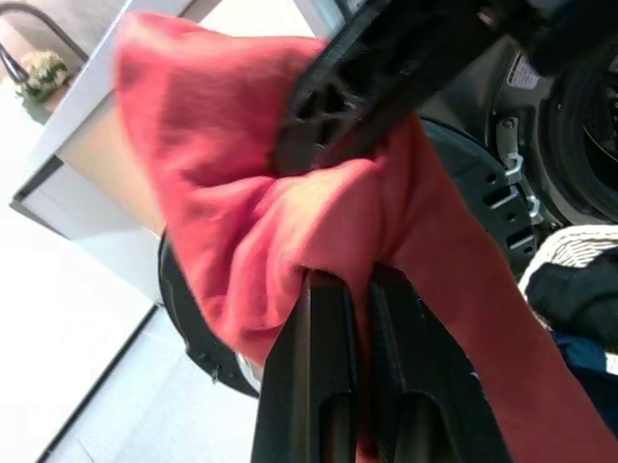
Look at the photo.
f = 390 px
point (234, 376) depth estimate = 50.3 centimeters
point (68, 423) / point (326, 341) distance = 189.5 centimeters
point (107, 376) depth = 160.4 centimeters
point (121, 424) camera distance = 131.3 centimeters
depth at point (326, 341) = 7.4 centimeters
range point (234, 376) to point (107, 376) = 139.8 centimeters
point (219, 232) z-depth = 11.6 centimeters
further back: point (68, 423) or point (207, 89) = point (68, 423)
